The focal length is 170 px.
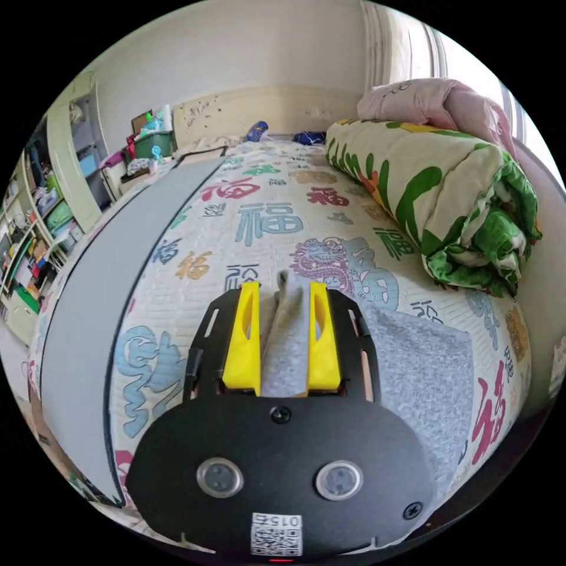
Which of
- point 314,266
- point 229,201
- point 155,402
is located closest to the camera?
point 155,402

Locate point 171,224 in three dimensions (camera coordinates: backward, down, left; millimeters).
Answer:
(-540, -247, 421)

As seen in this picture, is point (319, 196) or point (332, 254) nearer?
point (332, 254)

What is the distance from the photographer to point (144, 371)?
0.870ft

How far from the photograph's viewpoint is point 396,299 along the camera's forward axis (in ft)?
1.137

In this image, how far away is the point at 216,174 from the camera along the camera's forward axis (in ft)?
2.915

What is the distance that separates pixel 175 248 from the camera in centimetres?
45.7

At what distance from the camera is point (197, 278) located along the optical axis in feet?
1.289

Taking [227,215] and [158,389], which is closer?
[158,389]

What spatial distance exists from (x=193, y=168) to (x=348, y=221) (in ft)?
4.394

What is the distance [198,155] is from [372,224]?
2.088 meters

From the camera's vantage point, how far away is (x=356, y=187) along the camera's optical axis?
730mm

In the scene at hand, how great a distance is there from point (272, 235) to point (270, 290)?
0.196m

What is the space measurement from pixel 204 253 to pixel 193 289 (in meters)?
0.124

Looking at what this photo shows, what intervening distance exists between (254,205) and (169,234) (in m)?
0.334

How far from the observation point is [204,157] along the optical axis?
1.394 m

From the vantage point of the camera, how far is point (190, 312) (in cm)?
34.1

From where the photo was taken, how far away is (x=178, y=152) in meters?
1.643

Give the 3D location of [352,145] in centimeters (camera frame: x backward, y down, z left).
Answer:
(-63.4, -74.8, -37.5)

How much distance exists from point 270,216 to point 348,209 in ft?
1.023

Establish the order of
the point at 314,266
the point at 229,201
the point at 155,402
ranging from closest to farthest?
1. the point at 155,402
2. the point at 314,266
3. the point at 229,201

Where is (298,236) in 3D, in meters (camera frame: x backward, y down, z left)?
(-0.477, -0.155, -0.052)

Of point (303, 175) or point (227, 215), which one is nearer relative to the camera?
point (227, 215)
